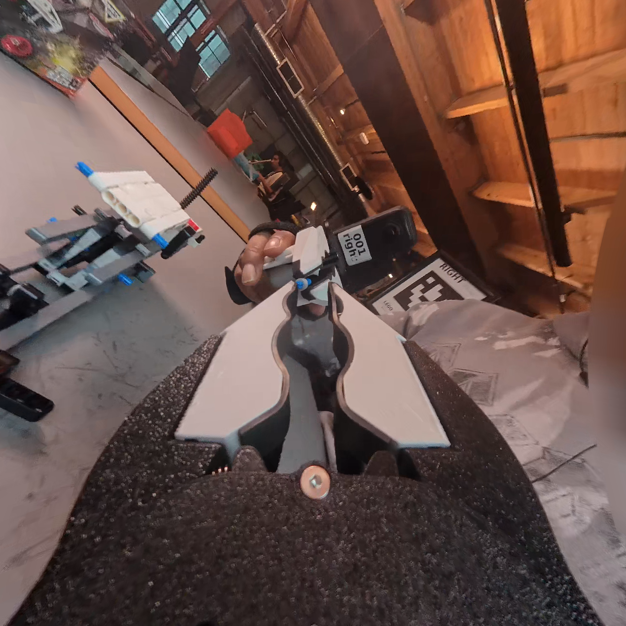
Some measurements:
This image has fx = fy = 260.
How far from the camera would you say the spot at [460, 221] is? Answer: It's roughly 422 cm from the lens.
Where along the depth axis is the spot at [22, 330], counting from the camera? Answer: That's 13 cm.
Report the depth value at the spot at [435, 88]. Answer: Estimated at 335 cm.
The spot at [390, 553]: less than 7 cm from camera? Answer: Yes.
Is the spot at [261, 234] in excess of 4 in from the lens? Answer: Yes.
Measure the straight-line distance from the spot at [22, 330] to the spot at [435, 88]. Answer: It's about 465 cm.
